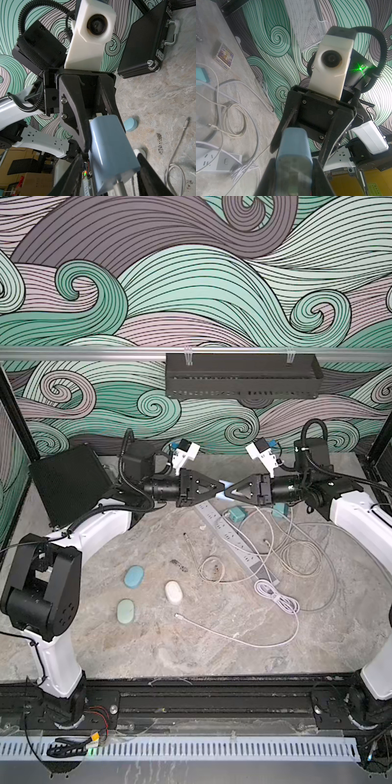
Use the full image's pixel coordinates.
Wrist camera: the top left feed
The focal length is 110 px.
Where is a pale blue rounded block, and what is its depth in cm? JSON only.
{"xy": [110, 146], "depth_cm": 7.9}
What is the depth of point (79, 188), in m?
0.08
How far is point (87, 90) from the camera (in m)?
0.15
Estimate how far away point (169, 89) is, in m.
0.37
